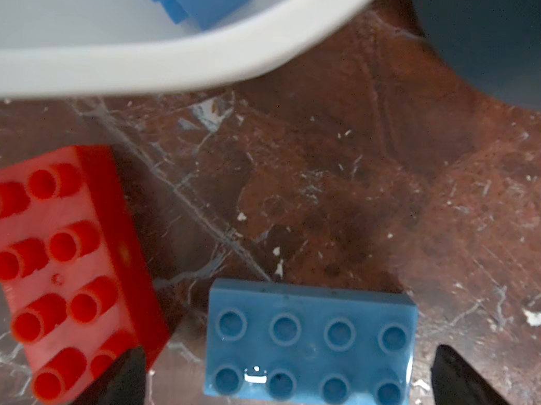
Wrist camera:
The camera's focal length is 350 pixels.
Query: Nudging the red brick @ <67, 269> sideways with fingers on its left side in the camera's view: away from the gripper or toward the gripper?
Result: Toward the gripper.
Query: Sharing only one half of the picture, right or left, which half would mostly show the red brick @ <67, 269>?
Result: Left.
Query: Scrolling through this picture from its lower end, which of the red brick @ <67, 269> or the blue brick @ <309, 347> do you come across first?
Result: The blue brick.
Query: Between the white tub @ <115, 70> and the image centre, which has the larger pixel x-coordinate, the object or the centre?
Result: The centre.
